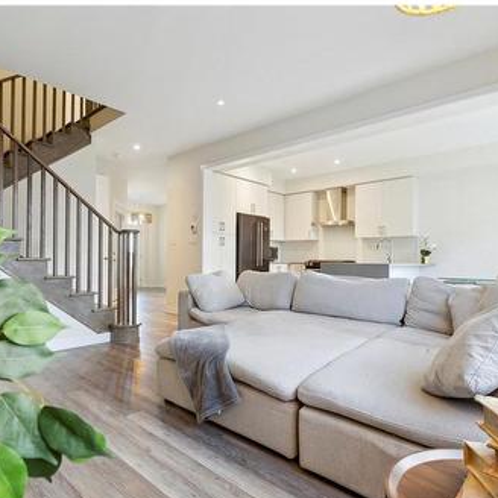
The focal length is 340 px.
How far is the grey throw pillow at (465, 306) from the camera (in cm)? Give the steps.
Opposite edges: (457, 286), (456, 329)
Physical span ≈ 27.8 cm
Apparent span = √((457 − 456)² + (329 − 286)²) = 43 px
Depth = focal length × physical span / apparent span = 340 × 27.8 / 43 = 219.8 cm
